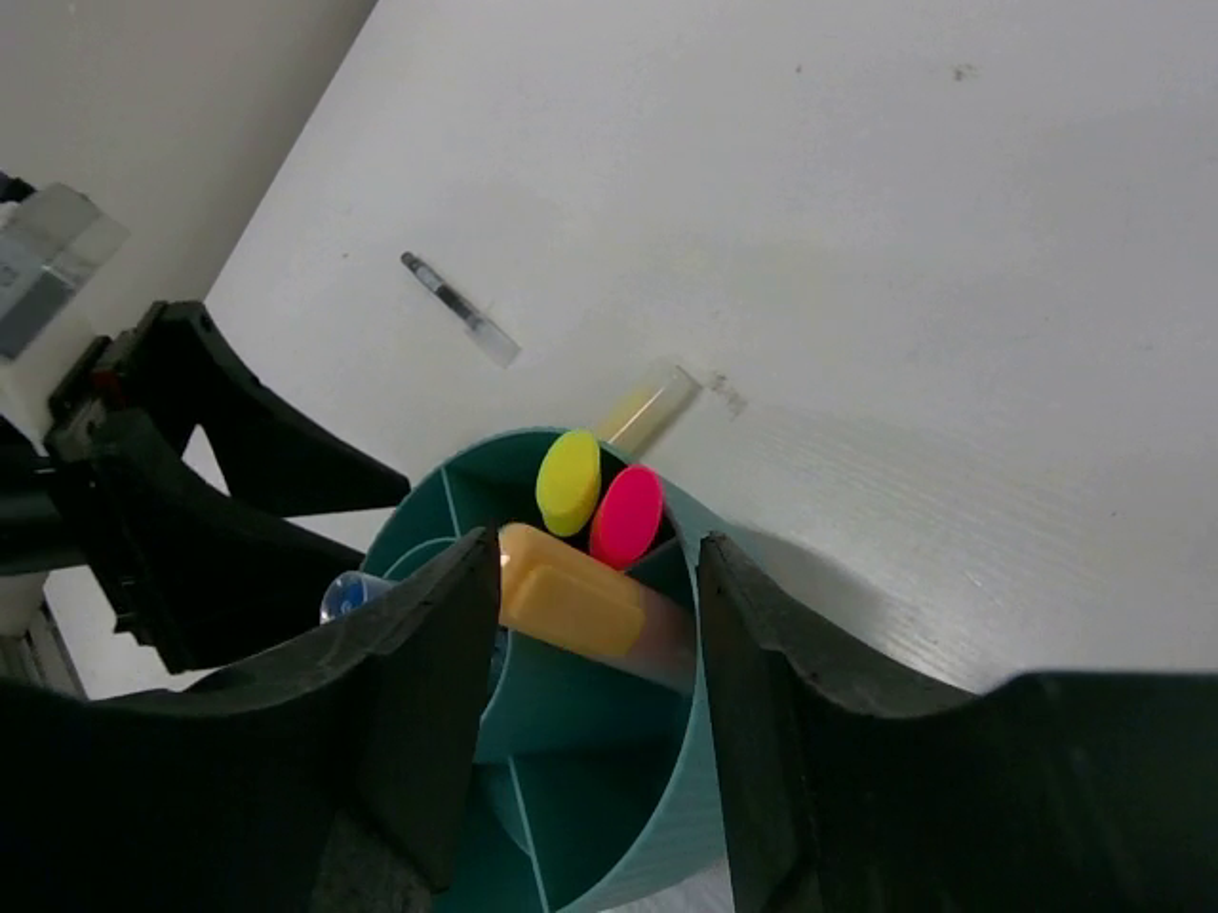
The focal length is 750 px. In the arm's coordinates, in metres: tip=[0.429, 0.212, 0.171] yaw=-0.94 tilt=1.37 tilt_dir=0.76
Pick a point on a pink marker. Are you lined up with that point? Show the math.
Pink marker: at (628, 518)
Going straight down, the gripper lands at: (839, 664)
Error right in the picture ≈ -0.015 m
Error up in the picture ≈ 0.021 m
Picture right, in the arm's axes = (cos(yaw), sin(yaw)) = (cos(-0.94), sin(-0.94)) = (0.590, -0.808)
Picture up, in the arm's axes = (-sin(yaw), cos(yaw)) = (0.808, 0.590)
Move = error right × picture right + error up × picture up = -0.015 × (0.590, -0.808) + 0.021 × (0.808, 0.590) = (0.008, 0.025) m
Target = tip + move = (0.429, 0.212) + (0.008, 0.025) = (0.437, 0.237) m
Distance to move = √(0.008² + 0.025²) = 0.026 m
Lined up (within 0.02 m)? 0.026 ≥ 0.02, so no
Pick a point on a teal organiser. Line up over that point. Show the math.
Teal organiser: at (594, 794)
Going straight down, the gripper lands at: (839, 664)
Error right in the picture ≈ -0.063 m
Error up in the picture ≈ -0.042 m
Picture right, in the arm's axes = (cos(yaw), sin(yaw)) = (cos(-0.94), sin(-0.94)) = (0.590, -0.808)
Picture up, in the arm's axes = (-sin(yaw), cos(yaw)) = (0.808, 0.590)
Move = error right × picture right + error up × picture up = -0.063 × (0.590, -0.808) + (-0.042) × (0.808, 0.590) = (-0.071, 0.026) m
Target = tip + move = (0.429, 0.212) + (-0.071, 0.026) = (0.358, 0.238) m
Distance to move = √((-0.071)² + 0.026²) = 0.076 m
Lined up already (within 0.02 m)? 0.076 ≥ 0.02, so no
